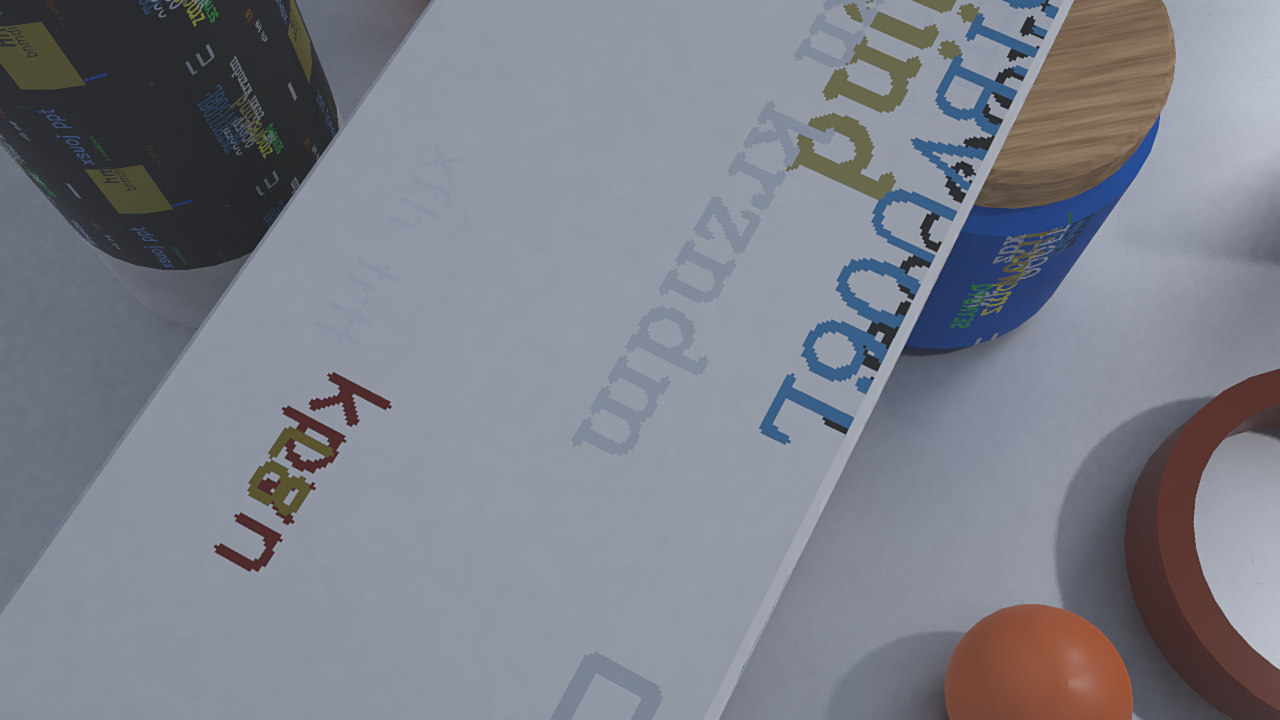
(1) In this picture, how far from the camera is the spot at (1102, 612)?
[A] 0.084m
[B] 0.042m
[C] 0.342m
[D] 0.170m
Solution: [C] 0.342m
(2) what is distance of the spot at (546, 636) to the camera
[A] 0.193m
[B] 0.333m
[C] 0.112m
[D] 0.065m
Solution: [C] 0.112m
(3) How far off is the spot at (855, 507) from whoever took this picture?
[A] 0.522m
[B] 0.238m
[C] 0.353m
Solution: [C] 0.353m
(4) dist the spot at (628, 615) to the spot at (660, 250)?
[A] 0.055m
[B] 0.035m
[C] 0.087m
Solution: [B] 0.035m
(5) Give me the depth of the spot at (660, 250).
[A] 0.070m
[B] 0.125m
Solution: [B] 0.125m
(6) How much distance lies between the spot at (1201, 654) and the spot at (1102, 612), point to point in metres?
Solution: 0.029m.
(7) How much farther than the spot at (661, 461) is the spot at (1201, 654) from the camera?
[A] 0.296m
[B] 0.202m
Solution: [B] 0.202m
